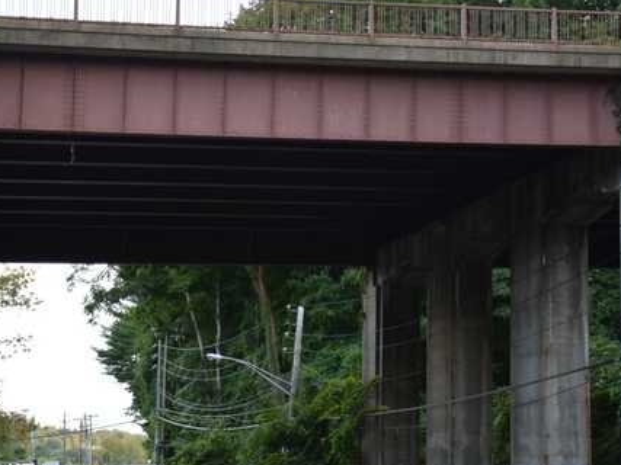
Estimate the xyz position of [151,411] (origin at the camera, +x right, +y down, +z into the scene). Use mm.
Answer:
(-9746, 11042, 76569)

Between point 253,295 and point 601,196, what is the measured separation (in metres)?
39.3

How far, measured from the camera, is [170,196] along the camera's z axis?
113 ft

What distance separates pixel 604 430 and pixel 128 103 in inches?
843

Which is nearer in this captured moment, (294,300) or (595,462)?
(595,462)

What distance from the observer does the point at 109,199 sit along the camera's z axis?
34653mm

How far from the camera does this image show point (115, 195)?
34403 mm

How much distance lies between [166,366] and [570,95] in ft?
161

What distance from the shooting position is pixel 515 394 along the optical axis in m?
31.1

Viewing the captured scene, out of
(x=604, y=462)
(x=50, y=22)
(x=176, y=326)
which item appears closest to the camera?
(x=50, y=22)

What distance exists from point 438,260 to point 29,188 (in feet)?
39.3

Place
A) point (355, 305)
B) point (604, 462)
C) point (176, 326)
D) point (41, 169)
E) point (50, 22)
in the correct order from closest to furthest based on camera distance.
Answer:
point (50, 22) → point (41, 169) → point (604, 462) → point (355, 305) → point (176, 326)

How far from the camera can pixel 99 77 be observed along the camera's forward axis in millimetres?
26807

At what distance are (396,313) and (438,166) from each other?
34.1ft

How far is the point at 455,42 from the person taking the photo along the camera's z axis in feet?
88.8

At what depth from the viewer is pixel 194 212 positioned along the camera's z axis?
36519mm

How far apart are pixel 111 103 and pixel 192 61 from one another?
197cm

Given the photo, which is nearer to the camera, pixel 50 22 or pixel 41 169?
pixel 50 22

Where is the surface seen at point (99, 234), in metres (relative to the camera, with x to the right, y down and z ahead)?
(-6.66, 0.07, 39.49)

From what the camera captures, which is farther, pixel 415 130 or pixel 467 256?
pixel 467 256

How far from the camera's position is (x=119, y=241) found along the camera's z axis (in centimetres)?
3982

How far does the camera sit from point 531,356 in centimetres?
3074

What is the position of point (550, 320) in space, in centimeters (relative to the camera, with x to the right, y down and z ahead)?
(582, 213, 3012)
